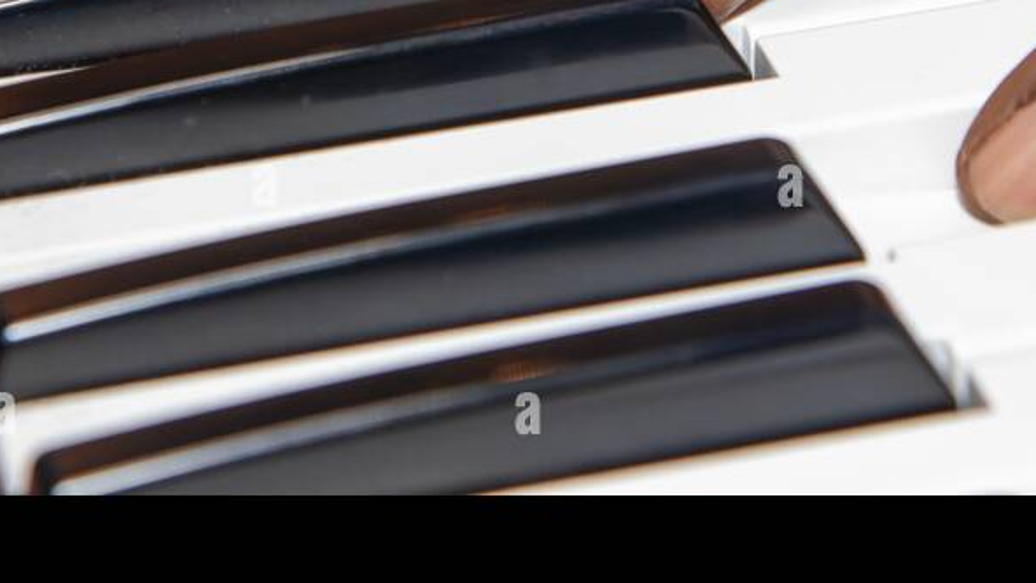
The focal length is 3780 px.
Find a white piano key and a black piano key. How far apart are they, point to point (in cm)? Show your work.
White piano key: pixel (503, 153), depth ≈ 39.0 cm
Black piano key: pixel (574, 407), depth ≈ 36.1 cm
Offset across the image ≈ 2.3 cm
Depth offset = 39.0 - 36.1 = 2.9 cm
Distance = sqrt(offset across the image^2 + depth offset^2) = sqrt(2.3^2 + 2.9^2) = 3.7 cm
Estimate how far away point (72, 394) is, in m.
0.366
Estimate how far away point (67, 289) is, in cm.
37.3
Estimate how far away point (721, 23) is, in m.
0.414
